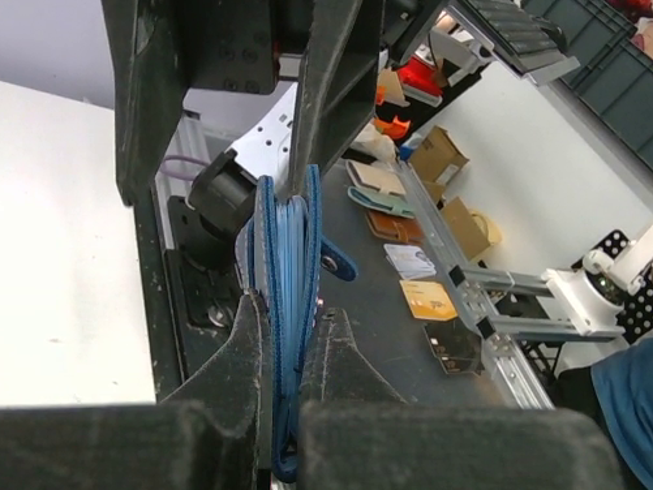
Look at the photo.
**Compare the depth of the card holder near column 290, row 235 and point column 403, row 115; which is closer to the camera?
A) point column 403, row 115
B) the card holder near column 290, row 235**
B)

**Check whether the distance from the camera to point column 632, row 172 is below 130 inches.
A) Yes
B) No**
A)

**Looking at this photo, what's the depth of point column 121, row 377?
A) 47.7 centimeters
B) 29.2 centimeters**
A)

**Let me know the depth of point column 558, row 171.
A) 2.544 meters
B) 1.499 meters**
A)

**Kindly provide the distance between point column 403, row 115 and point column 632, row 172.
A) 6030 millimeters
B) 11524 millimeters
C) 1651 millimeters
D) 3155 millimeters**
C)

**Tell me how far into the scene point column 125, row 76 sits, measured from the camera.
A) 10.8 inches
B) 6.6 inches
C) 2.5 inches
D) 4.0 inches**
B)

